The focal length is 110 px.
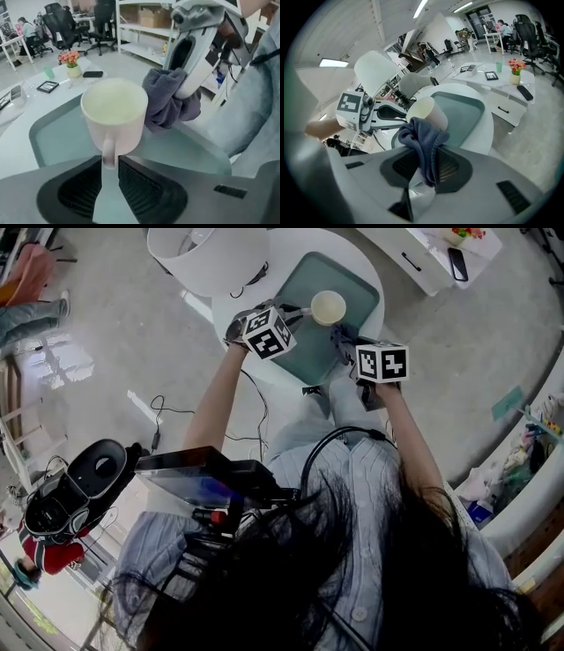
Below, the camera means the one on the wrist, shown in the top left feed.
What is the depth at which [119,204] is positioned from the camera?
12.6cm

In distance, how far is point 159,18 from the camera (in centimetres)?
135.8

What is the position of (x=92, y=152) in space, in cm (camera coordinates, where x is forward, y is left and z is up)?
(17.0, 7.8, -7.1)

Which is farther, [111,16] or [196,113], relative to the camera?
[111,16]

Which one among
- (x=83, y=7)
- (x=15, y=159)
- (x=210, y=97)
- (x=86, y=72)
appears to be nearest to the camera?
(x=15, y=159)

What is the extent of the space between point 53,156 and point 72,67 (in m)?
0.720

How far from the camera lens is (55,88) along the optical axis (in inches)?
23.40

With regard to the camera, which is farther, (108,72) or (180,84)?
(108,72)

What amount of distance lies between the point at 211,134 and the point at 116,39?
288.9 cm

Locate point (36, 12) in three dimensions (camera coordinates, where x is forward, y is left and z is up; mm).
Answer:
(1866, 3441, 3624)

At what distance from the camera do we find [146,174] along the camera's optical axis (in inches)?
3.06

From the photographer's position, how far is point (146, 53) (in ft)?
6.022

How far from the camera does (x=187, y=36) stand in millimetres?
151

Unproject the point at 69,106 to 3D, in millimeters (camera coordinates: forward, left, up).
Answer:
(214, 157, 11)

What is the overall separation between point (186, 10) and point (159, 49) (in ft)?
6.940

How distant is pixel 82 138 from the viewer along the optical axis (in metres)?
0.183

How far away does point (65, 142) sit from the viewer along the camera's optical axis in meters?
0.170

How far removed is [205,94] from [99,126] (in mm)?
1664

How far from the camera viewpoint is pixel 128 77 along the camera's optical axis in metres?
1.586

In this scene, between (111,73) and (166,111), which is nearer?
(166,111)

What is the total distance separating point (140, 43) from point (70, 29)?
1.494 metres

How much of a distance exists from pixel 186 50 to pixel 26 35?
3.455m

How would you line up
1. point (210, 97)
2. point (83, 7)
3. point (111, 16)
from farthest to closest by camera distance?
1. point (83, 7)
2. point (111, 16)
3. point (210, 97)
